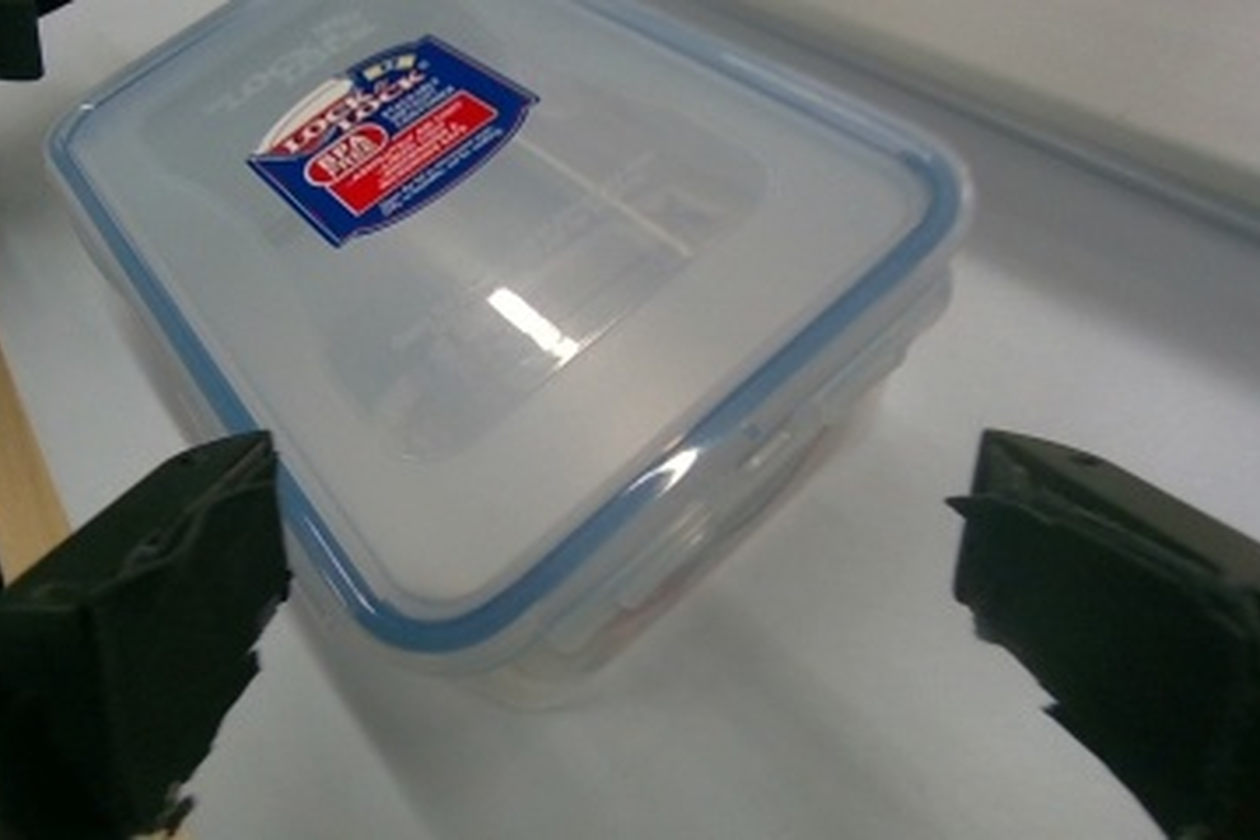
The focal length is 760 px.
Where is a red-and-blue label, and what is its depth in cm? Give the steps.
Pixel: (411, 120)
Endpoints: (292, 203), (483, 67)
Size in the image = √((483 - 292)² + (203 - 67)²) = 234 px
Real size ≈ 5.1 cm
Distance = focal length × real size / size in the image = 760 × 5.1 / 234 = 16.6 cm
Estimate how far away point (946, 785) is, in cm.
13.8
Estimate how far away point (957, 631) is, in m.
0.150
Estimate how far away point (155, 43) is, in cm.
34.9
